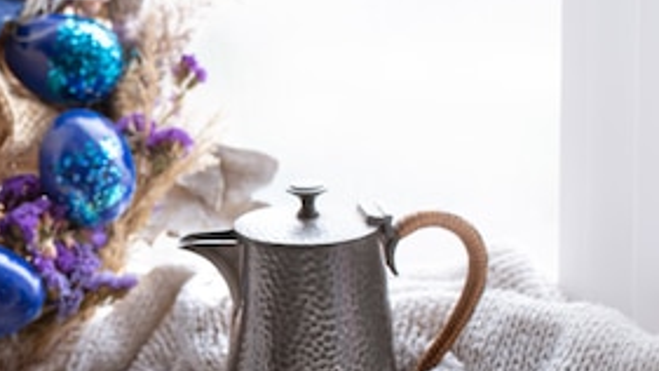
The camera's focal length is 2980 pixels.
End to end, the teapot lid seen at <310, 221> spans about 0.2 feet.
